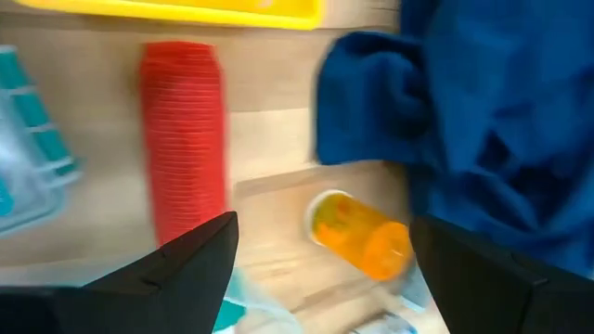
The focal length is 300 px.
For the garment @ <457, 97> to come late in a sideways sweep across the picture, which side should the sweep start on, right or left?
left
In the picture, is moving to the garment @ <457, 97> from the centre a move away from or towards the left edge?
away from
